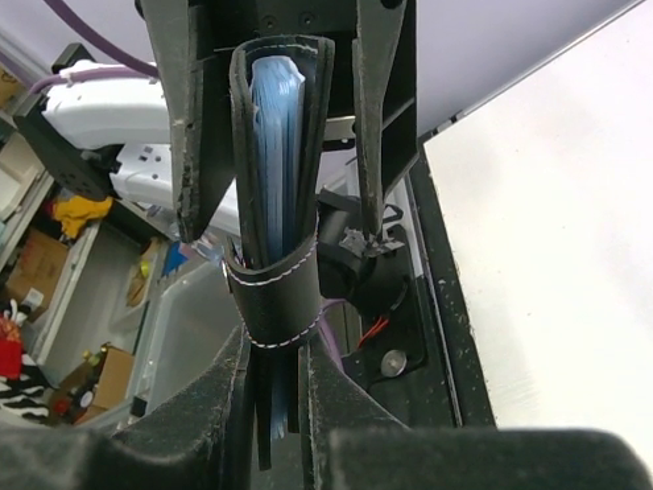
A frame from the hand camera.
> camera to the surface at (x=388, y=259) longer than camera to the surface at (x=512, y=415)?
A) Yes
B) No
A
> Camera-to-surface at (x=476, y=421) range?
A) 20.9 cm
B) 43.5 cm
B
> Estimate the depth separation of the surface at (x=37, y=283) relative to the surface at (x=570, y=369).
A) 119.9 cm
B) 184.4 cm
B
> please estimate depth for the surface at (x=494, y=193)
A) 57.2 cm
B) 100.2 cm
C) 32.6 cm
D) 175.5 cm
A
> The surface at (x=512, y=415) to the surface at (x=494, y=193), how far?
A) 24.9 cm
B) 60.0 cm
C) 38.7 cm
A
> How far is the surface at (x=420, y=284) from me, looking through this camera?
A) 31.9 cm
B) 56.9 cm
B
